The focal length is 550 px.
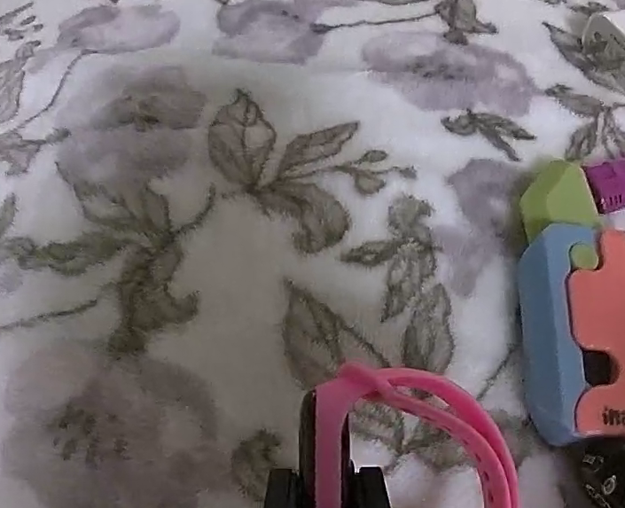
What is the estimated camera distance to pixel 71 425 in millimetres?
152

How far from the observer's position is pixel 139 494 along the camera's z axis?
5.60 inches

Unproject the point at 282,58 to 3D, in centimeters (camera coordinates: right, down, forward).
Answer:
(-1.3, -8.5, 22.5)

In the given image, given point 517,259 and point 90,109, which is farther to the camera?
point 90,109

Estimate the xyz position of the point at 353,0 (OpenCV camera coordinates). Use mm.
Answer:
(19, -126, 247)

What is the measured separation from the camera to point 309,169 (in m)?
0.20

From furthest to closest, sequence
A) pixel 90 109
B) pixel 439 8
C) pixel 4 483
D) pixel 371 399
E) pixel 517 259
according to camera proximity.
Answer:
pixel 439 8
pixel 90 109
pixel 517 259
pixel 4 483
pixel 371 399

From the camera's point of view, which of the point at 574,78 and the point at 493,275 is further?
the point at 574,78

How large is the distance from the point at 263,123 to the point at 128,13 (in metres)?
0.11

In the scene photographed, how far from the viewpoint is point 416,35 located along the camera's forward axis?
0.23 meters

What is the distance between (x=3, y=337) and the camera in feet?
0.55

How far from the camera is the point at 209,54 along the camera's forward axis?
22.9 centimetres

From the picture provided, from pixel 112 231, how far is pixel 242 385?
0.07m

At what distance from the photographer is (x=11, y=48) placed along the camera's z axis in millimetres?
246

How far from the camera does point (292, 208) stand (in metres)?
0.19

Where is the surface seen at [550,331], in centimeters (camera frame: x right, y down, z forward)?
(7.0, 2.1, 14.9)

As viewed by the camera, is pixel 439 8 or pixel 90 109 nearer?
pixel 90 109

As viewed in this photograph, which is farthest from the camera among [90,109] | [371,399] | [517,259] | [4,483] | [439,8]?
[439,8]

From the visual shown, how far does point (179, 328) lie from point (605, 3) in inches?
11.25

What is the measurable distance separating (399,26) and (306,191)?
10.6 centimetres

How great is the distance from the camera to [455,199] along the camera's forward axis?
189 mm

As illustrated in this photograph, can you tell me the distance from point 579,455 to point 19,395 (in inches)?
7.14

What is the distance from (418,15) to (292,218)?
5.17 inches
